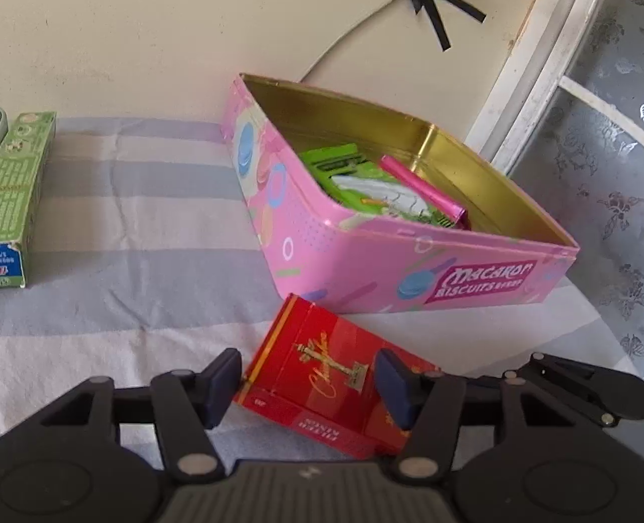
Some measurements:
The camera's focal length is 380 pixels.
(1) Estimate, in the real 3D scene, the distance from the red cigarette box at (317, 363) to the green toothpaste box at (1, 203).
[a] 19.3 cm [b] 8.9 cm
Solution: a
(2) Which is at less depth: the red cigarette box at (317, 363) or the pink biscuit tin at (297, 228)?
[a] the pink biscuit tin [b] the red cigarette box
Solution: b
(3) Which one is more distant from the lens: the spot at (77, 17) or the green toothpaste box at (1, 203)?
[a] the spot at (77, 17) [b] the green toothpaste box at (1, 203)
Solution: a
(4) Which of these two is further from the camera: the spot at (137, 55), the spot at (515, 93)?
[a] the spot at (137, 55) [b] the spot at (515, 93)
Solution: b
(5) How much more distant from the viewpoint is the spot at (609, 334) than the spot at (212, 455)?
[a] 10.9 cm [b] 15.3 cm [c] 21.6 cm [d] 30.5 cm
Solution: d
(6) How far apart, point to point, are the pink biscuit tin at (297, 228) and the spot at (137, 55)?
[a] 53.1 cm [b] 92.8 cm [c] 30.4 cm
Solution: c
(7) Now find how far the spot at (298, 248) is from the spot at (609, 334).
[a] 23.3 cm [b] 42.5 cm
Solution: b
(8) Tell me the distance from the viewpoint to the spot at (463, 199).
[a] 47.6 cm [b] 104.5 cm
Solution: a
